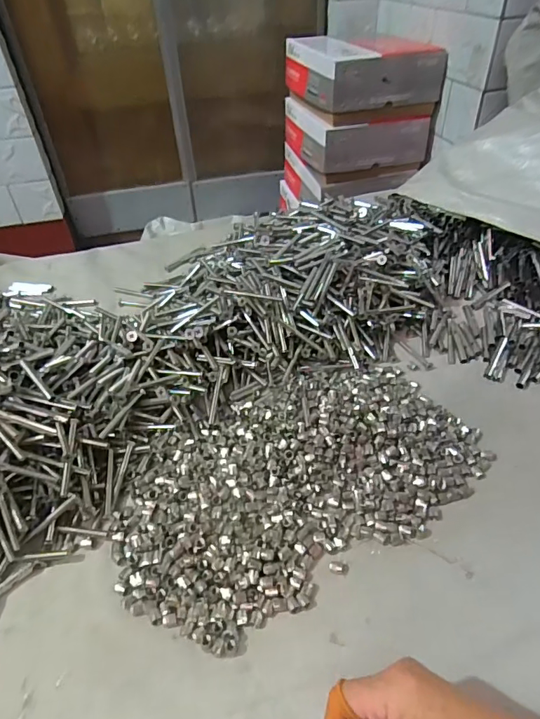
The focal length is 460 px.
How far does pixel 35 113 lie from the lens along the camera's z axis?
1.385 meters

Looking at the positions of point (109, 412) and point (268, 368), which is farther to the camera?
point (268, 368)

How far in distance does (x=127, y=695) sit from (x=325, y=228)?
0.580 m

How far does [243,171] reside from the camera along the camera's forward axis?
5.668 feet

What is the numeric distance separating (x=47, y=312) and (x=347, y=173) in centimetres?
86.0

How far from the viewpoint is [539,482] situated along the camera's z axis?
0.444m

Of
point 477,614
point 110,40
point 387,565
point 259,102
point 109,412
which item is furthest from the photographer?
point 259,102

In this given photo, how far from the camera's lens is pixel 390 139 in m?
1.194

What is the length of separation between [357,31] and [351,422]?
1393 millimetres

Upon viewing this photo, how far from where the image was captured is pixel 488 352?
22.70 inches

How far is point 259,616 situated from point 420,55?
48.11 inches

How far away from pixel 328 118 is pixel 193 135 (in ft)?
2.033

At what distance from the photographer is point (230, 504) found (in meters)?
0.447

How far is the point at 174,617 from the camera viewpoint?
386 mm

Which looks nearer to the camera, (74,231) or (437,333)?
(437,333)

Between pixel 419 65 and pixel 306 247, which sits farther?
pixel 419 65

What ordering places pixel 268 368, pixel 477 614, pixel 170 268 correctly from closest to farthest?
1. pixel 477 614
2. pixel 268 368
3. pixel 170 268

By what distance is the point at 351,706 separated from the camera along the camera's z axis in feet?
0.893

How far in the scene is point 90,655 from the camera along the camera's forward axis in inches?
14.66

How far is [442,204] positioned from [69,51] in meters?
1.229

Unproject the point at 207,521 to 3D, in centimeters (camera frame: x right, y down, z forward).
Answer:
(-5.9, 15.3, 43.6)

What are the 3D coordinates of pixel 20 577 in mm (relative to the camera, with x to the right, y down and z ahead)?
(-226, 198, 420)

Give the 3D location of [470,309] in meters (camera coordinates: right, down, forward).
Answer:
(0.282, -0.070, 0.649)
